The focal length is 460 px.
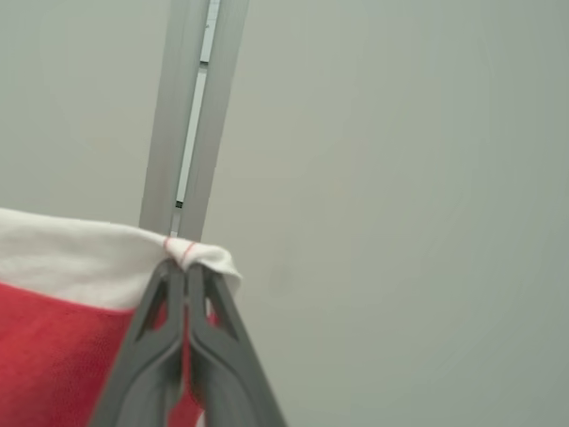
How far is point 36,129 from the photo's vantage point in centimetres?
52.0

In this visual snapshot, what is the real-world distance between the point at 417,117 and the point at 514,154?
8.5 cm

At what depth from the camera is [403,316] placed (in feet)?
1.63

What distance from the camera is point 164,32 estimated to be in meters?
0.48

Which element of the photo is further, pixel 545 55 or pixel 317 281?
pixel 317 281

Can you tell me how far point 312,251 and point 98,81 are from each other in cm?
30.0

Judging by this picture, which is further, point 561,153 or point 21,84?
point 21,84

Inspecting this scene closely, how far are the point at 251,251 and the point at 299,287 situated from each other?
6.2 cm

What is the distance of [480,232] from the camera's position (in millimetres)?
472

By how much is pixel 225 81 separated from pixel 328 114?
109mm

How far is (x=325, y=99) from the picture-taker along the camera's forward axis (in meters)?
0.47

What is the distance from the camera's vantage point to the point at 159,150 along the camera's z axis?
504 millimetres

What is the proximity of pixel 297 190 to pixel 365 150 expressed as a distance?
73mm

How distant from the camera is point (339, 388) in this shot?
520 mm

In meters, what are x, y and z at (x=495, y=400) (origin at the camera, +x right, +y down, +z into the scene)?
(0.197, 0.179, 0.494)

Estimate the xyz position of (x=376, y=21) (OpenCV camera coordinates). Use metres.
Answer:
(0.080, -0.173, 0.457)

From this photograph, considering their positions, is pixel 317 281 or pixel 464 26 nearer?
pixel 464 26

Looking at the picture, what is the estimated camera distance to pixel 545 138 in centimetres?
45.2

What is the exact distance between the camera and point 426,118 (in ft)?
1.52

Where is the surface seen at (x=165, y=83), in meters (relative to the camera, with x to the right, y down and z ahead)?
(-0.125, -0.140, 0.491)

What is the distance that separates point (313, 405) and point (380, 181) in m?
0.25
